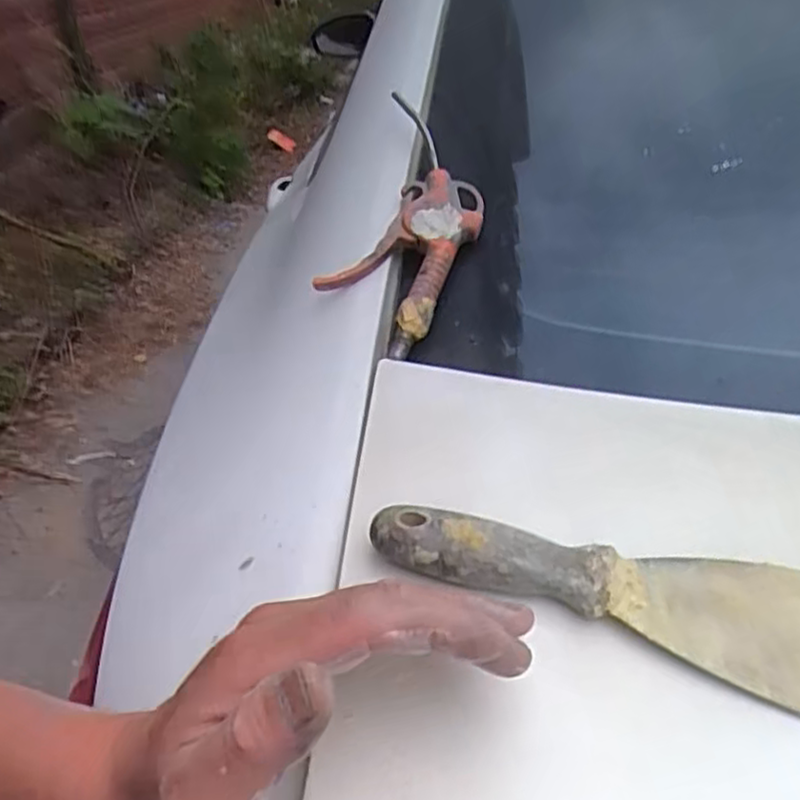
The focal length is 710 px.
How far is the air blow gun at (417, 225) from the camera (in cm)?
53.0
